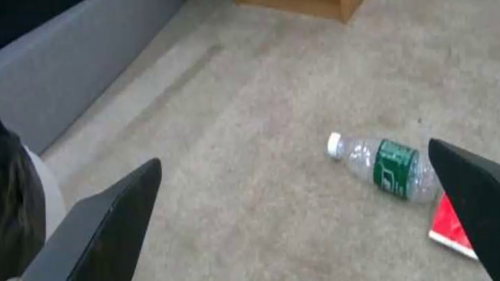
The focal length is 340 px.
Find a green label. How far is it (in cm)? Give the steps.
Pixel: (396, 157)
Edge pixels: (375, 164), (408, 172)
Size in pixels = √((408 - 375)² + (172 - 164)²) = 34 px
Physical size ≈ 4.9 cm
Depth = focal length × physical size / size in pixels = 340 × 4.9 / 34 = 49.0 cm
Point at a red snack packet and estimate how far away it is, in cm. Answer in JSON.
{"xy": [448, 232], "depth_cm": 46.4}
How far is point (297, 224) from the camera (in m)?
0.536
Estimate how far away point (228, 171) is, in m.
0.633
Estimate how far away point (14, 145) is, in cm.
28.9
